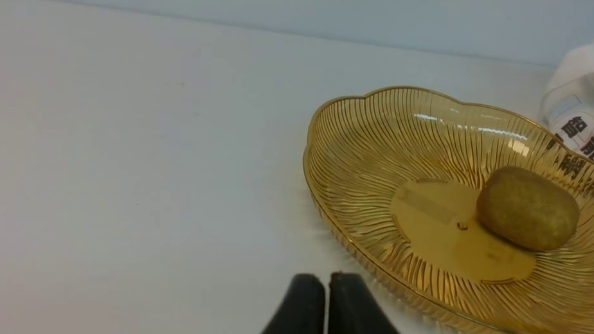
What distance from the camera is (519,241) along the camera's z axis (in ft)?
1.31

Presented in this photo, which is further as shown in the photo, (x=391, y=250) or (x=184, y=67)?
(x=184, y=67)

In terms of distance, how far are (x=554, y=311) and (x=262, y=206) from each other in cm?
19.7

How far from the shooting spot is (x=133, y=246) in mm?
330

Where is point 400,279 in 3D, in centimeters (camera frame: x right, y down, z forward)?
(5.4, 5.9, 29.9)

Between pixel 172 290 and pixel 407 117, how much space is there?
0.809ft

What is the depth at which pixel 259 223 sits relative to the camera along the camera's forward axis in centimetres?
36.9

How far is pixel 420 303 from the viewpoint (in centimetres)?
30.3

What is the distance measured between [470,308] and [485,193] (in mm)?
96

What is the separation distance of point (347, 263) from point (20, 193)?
19.7cm

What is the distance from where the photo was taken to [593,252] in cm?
40.8

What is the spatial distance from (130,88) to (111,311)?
0.709 feet

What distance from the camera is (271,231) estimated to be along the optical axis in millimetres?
365

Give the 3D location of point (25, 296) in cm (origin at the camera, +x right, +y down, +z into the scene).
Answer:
(-13.2, 6.3, 28.9)

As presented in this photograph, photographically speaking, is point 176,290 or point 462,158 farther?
point 462,158

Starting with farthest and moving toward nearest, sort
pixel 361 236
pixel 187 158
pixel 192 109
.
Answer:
pixel 192 109, pixel 187 158, pixel 361 236

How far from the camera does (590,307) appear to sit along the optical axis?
364 millimetres

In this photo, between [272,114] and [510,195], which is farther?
[272,114]

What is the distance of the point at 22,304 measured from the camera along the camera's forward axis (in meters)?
0.28

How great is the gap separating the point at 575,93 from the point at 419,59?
7.74 inches

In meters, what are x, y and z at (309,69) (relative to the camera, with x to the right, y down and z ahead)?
(0.012, -0.095, 0.561)

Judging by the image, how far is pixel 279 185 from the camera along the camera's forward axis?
0.41 m

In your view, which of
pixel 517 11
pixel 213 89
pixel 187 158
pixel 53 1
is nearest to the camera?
pixel 187 158
